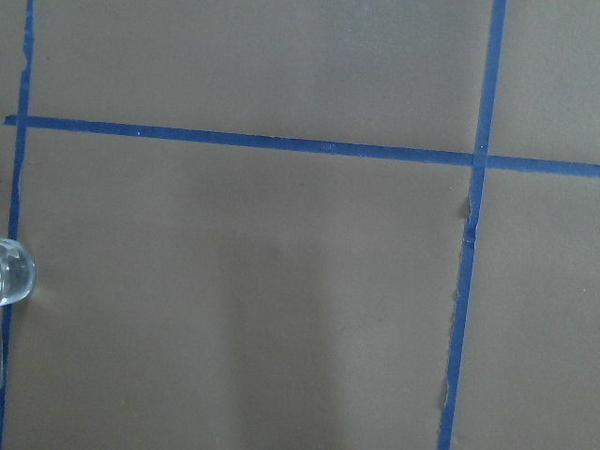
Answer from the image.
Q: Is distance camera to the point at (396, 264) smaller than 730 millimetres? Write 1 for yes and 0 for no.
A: 1
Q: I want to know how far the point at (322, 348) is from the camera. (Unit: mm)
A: Around 367 millimetres.
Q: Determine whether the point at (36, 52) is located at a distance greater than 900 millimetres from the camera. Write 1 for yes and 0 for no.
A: 0
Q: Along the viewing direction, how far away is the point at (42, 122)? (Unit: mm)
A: Around 390 millimetres.
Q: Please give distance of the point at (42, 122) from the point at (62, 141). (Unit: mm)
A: Around 26 millimetres.
